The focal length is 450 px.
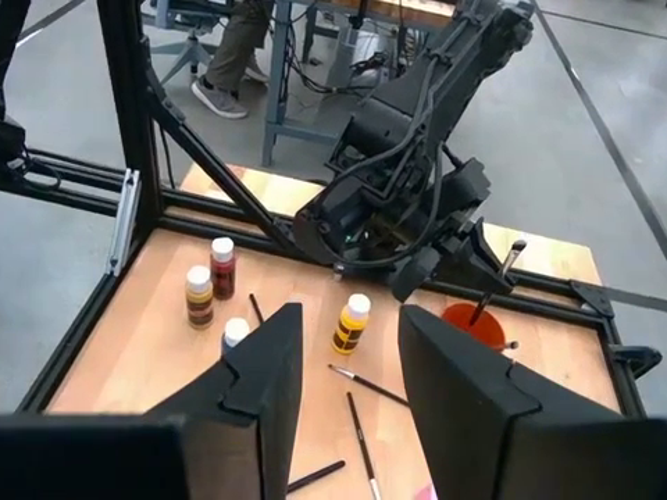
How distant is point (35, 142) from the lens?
2003mm

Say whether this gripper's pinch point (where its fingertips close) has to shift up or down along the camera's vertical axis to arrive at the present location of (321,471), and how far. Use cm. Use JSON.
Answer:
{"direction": "down", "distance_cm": 23.0}

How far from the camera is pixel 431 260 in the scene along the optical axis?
0.429 meters

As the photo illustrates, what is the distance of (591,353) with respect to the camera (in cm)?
68.7

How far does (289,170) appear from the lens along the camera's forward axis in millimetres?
2152

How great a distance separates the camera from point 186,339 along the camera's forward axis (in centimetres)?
58.4

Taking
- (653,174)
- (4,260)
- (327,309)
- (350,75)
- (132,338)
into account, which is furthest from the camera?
(653,174)

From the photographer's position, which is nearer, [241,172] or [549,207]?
[241,172]

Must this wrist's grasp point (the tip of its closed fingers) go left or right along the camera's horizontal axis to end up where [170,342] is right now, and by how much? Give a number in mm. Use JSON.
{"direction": "left", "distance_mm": 218}

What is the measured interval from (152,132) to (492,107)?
2877 mm

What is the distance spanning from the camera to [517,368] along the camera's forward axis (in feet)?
0.242

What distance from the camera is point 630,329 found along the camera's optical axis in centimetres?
190.8

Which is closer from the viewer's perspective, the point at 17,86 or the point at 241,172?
the point at 241,172

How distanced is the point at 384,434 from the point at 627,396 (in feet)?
1.152

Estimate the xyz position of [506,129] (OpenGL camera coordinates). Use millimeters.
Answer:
(1084, 756, -2870)

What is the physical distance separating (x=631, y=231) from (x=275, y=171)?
6.027ft

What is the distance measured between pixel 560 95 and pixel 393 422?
3459 millimetres

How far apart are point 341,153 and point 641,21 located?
18.993ft

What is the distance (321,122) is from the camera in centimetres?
213.0

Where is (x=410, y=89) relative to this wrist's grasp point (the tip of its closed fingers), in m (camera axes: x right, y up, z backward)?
(0.071, 0.178, -0.342)

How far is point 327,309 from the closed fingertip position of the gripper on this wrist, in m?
0.552

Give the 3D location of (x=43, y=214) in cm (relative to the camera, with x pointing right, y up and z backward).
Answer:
(-115.2, 14.1, -173.1)

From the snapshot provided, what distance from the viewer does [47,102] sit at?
7.278 feet

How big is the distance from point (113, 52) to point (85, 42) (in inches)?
107.59

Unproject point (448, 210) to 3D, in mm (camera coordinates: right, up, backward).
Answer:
(117, 41, -467)

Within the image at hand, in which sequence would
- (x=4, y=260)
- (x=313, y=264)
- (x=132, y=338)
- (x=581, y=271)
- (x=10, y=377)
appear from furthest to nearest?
(x=4, y=260) → (x=10, y=377) → (x=581, y=271) → (x=313, y=264) → (x=132, y=338)
